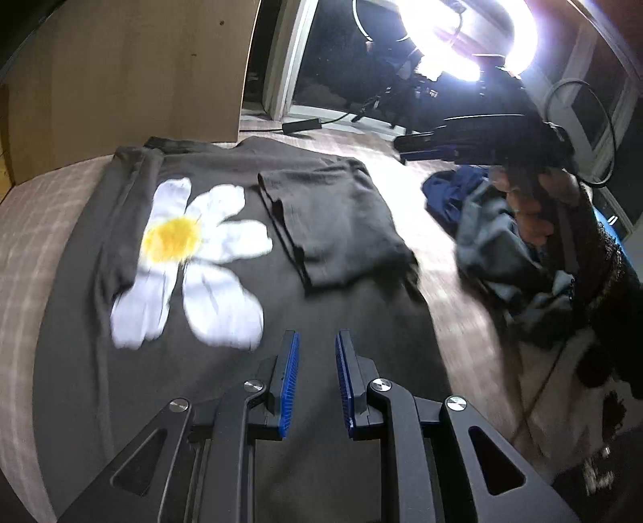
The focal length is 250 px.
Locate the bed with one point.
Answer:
(35, 225)

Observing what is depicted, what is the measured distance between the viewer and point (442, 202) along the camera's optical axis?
13.05 inches

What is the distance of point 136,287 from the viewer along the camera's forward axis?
159 mm

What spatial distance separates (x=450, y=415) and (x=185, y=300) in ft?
0.588

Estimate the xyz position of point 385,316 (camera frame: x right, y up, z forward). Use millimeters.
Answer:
(54, -37, 195)

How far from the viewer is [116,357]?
11.9 cm

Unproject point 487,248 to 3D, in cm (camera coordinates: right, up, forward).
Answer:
(20.5, 2.6, 25.0)

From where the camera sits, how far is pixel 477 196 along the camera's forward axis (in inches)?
11.59

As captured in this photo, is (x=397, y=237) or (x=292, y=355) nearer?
(x=292, y=355)

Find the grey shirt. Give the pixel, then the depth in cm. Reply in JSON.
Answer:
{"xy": [248, 362], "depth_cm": 15.1}

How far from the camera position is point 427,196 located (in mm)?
351

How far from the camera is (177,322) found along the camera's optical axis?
0.509 feet

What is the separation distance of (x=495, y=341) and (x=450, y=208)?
0.665ft

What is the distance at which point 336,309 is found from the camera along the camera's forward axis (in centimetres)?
19.0

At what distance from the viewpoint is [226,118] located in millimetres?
289

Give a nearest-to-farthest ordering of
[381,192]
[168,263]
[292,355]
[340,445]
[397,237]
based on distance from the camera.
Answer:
1. [292,355]
2. [340,445]
3. [168,263]
4. [397,237]
5. [381,192]

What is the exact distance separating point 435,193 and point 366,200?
161 mm

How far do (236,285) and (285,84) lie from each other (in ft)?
1.304
